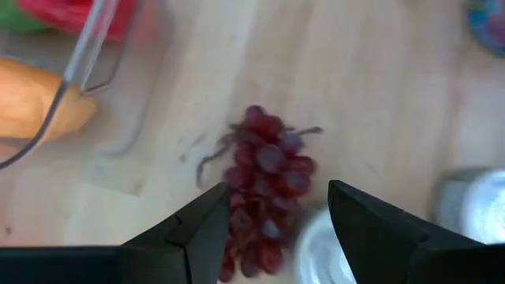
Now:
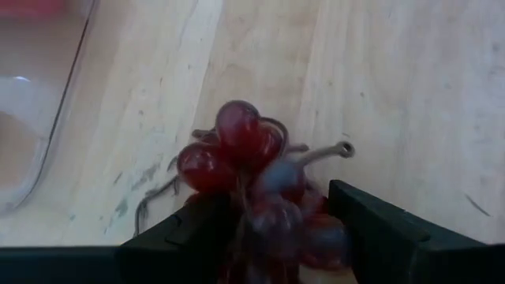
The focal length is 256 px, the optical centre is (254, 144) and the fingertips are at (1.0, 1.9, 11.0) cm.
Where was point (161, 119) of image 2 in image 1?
[208, 107]
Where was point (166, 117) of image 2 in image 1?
[211, 105]
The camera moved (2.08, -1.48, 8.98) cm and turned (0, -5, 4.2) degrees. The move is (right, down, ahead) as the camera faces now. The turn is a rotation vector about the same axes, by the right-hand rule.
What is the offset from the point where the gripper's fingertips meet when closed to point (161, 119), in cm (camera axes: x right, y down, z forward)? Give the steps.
Same point in image 1: (208, 107)
Lens distortion: small
Corrected for the turn = (208, 107) rotated by (0, 5, -4.2) degrees = (228, 110)
Shift in x = 228 − 161 = 67 px
Pixels from centre = 228 − 254 = -26 px
Depth = (focal length × move right − pixels from centre × move ahead) ÷ shift = (256 × 2.08 − (-26) × 8.98) ÷ 67 = (532.48 − (-233.48)) ÷ 67 = 765.96 ÷ 67 = 11.4 cm
Right of the camera = (x − centre x) × depth ÷ focal length = (161 − 254) × 11.4 ÷ 256 = -4.1 cm
Down from the camera = (y − centre y) × depth ÷ focal length = (119 − 144) × 11.4 ÷ 256 = -1.1 cm
From the fingertips = (right, down, depth) − fingertips = (-4.1, -1.1, 11.4) − (1.0, 1.9, 11.0) = (-5.1, -3.0, 0.4) cm
If I closed now, would that point be between the fingertips? no
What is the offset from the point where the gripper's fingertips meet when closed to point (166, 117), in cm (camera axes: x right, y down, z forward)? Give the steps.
Same point in image 1: (211, 105)
Lens distortion: small
Corrected for the turn = (211, 105) rotated by (0, 5, -4.2) degrees = (231, 108)
Shift in x = 231 − 166 = 65 px
Pixels from centre = 231 − 254 = -23 px
Depth = (focal length × move right − pixels from centre × move ahead) ÷ shift = (256 × 2.08 − (-23) × 8.98) ÷ 65 = (532.48 − (-206.54)) ÷ 65 = 739.02 ÷ 65 = 11.4 cm
Right of the camera = (x − centre x) × depth ÷ focal length = (166 − 254) × 11.4 ÷ 256 = -3.9 cm
Down from the camera = (y − centre y) × depth ÷ focal length = (117 − 144) × 11.4 ÷ 256 = -1.2 cm
From the fingertips = (right, down, depth) − fingertips = (-3.9, -1.2, 11.4) − (1.0, 1.9, 11.0) = (-4.9, -3.1, 0.4) cm
If I closed now, would that point be between the fingertips? no
